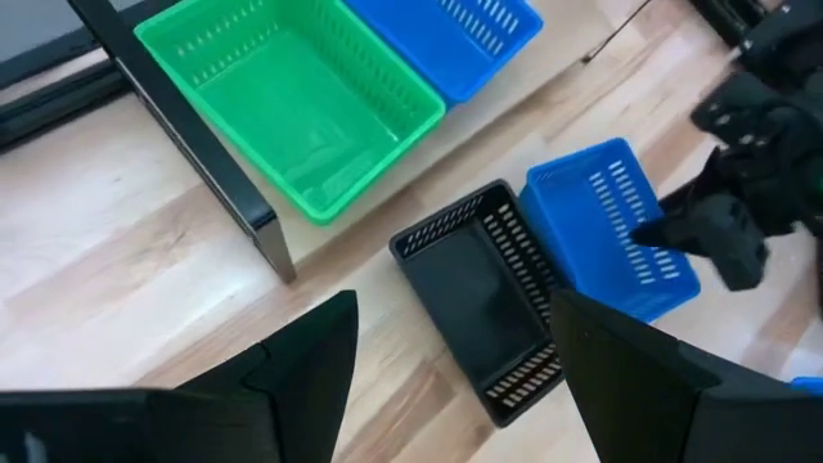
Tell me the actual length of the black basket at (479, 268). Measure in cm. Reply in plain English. The overall length of the black basket at (479, 268) works out to 16.1 centimetres.
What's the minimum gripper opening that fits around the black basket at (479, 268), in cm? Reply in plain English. The physical width of the black basket at (479, 268) comes out to 11.1 centimetres.
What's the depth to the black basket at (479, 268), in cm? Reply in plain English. The black basket at (479, 268) has a depth from the camera of 37.6 centimetres.
